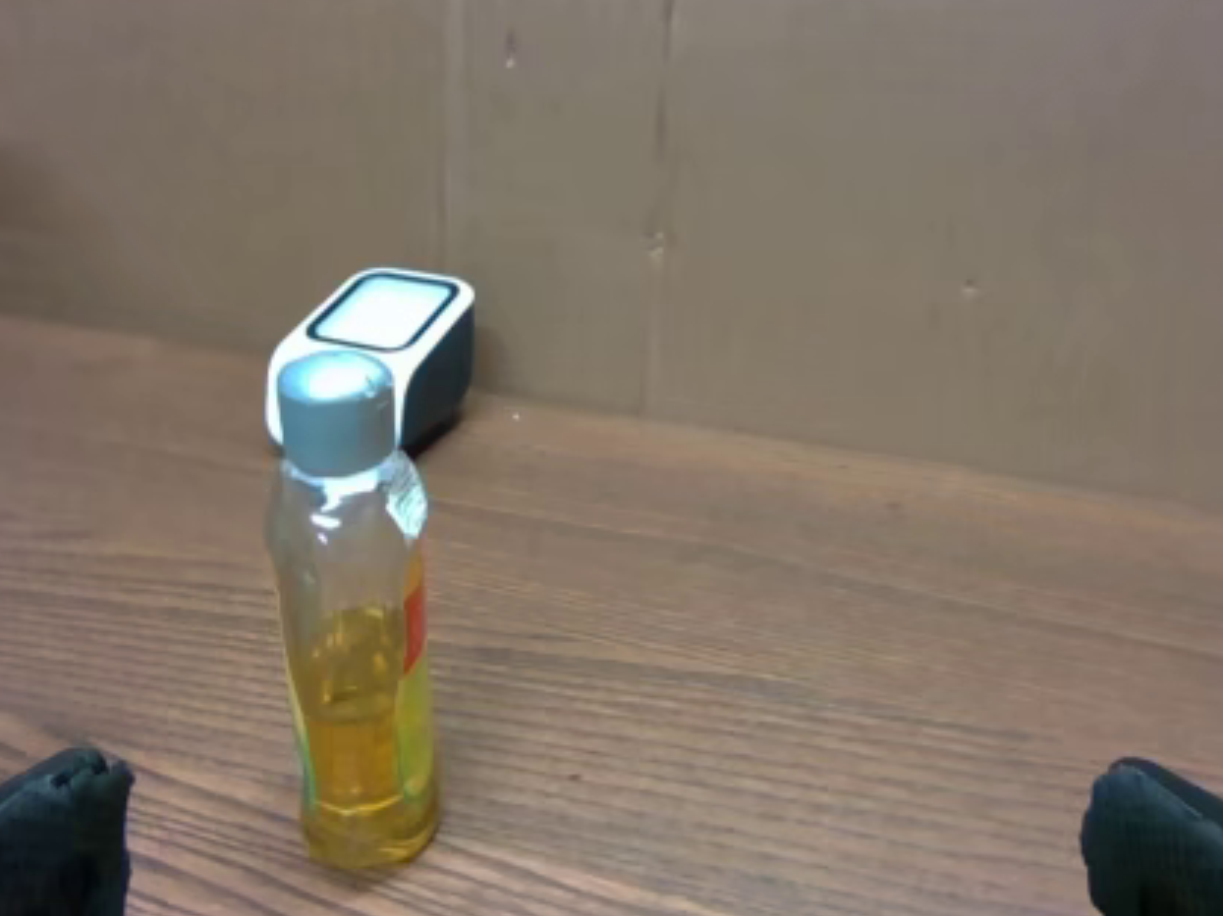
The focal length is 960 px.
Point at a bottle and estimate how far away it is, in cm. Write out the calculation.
Position in the image: (349, 511)
Endpoints: (281, 612), (423, 606)
Size in the image = sqrt((423 - 281)**2 + (612 - 606)**2) = 142 px
True size ~ 4.0 cm
Depth = focal length * true size / size in the image = 960 * 4.0 / 142 = 27.0 cm
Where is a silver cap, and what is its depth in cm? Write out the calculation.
Position in the image: (334, 384)
Endpoints: (335, 351), (335, 475)
Size in the image = 475 - 351 = 124 px
True size ~ 3.4 cm
Depth = focal length * true size / size in the image = 960 * 3.4 / 124 = 26.3 cm
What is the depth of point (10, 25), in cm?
69.1
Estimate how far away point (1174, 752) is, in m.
0.381
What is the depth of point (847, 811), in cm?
34.3
